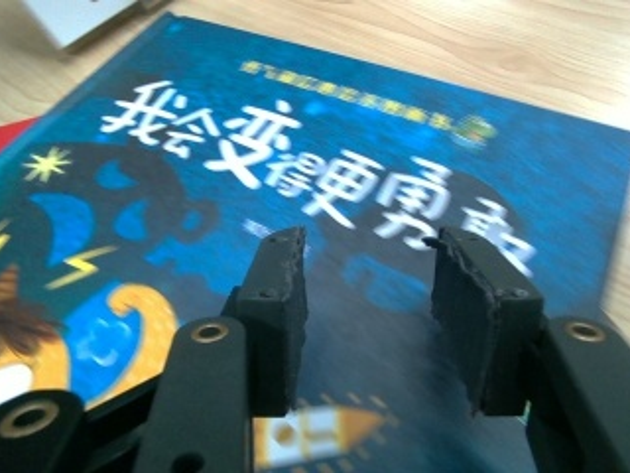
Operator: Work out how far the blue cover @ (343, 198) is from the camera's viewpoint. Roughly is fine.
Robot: I'd say 14 cm.
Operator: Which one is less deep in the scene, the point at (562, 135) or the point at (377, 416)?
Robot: The point at (377, 416) is nearer.
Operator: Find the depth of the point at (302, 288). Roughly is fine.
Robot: Approximately 9 cm.
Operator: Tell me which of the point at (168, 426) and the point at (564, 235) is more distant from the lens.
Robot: The point at (564, 235) is more distant.
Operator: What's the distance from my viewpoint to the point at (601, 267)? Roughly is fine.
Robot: Depth: 12 cm.
